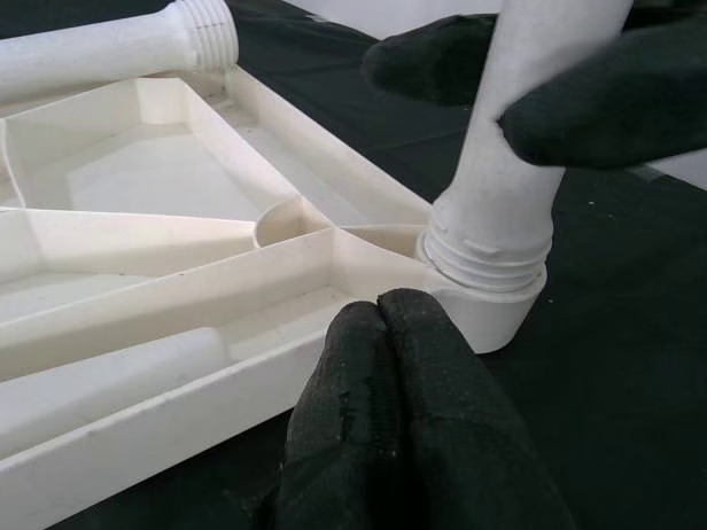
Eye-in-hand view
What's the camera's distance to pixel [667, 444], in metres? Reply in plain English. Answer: Pixel [667, 444] sits 0.175 m from the camera.
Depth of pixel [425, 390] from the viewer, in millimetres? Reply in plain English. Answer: Seen from the camera, pixel [425, 390] lies at a depth of 65 mm.
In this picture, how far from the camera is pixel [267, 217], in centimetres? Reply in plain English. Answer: Relative to the camera, pixel [267, 217] sits at a depth of 19.8 cm.
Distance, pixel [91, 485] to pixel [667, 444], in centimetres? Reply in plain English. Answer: A straight line from pixel [91, 485] to pixel [667, 444] would be 19.3 cm long.
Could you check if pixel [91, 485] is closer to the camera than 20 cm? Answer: Yes
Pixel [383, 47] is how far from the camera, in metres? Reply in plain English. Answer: The estimated depth of pixel [383, 47] from the camera is 0.166 m.
